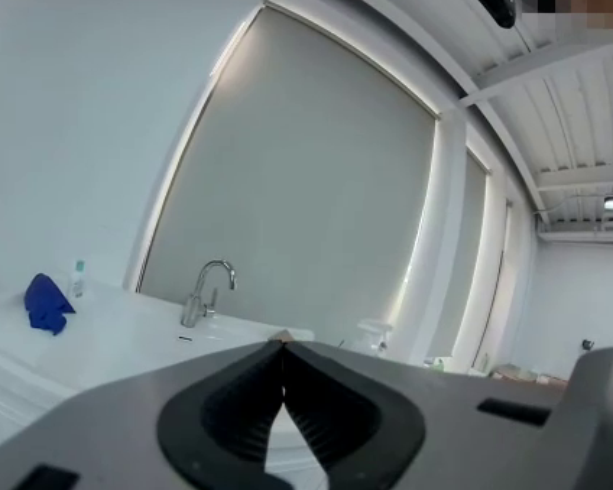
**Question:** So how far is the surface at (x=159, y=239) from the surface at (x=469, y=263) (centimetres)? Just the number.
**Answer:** 250.6

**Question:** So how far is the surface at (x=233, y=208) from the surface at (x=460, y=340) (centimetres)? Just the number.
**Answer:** 241.0

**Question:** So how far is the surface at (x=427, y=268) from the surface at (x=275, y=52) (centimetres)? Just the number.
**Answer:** 166.2

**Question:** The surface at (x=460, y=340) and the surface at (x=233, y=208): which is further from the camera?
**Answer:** surface at (x=460, y=340)

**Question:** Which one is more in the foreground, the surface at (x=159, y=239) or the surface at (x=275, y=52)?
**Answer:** surface at (x=159, y=239)

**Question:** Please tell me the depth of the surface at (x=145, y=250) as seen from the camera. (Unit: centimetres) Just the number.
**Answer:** 76.9

